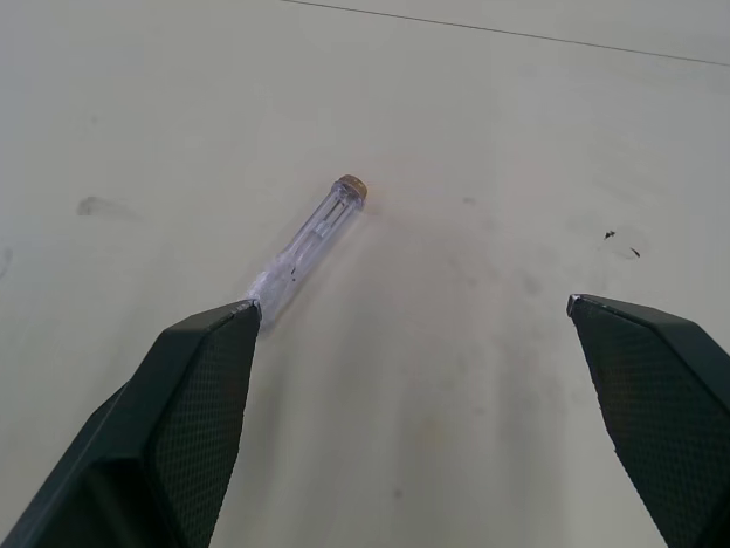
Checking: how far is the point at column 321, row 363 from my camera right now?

approx. 6.1 inches

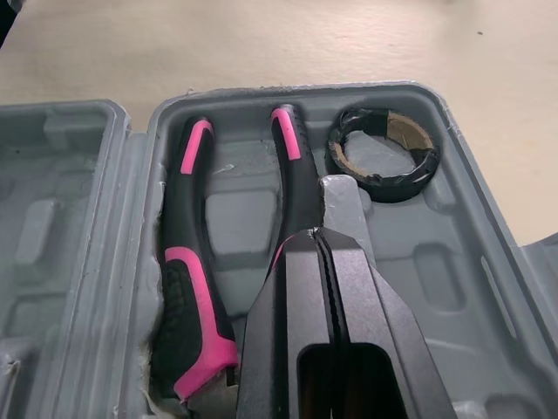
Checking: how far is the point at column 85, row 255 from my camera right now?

approx. 4.1 inches

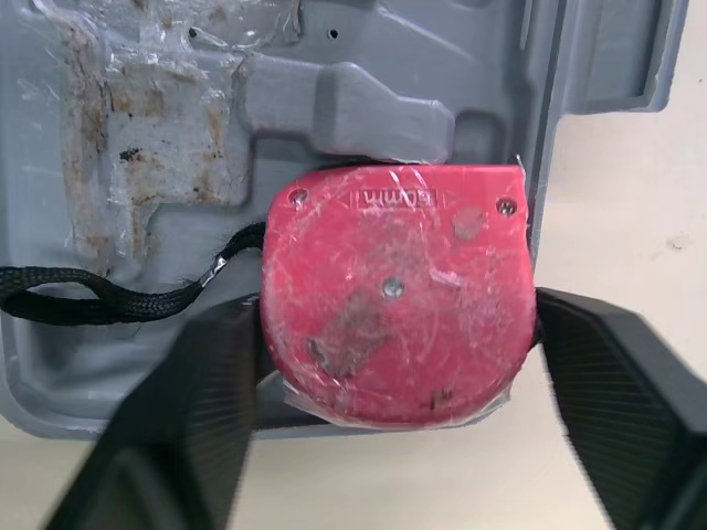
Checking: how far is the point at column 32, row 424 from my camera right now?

approx. 3.6 inches

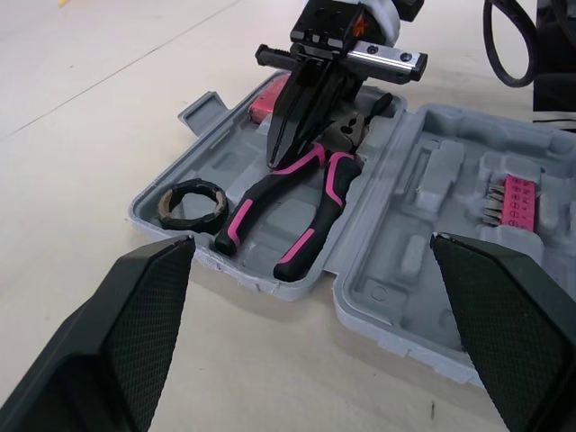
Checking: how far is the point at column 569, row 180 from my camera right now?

approx. 9.0 inches

